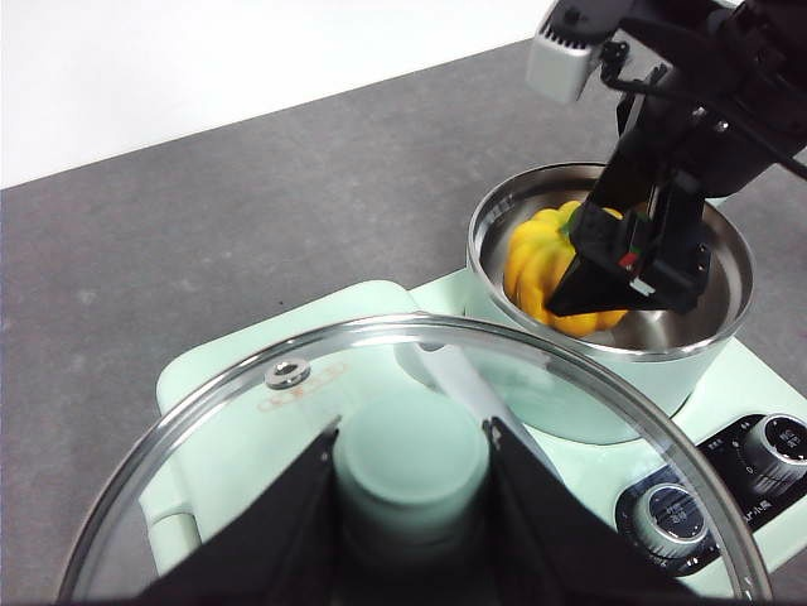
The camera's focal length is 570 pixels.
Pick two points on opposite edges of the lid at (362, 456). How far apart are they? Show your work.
Physical span ≈ 15.0 cm
Edge pixels: (127, 457), (701, 456)
Apparent span = √((701 − 127)² + (457 − 456)²) = 574 px
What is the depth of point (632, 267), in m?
0.291
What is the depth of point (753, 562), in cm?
13.1
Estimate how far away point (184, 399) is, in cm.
16.6
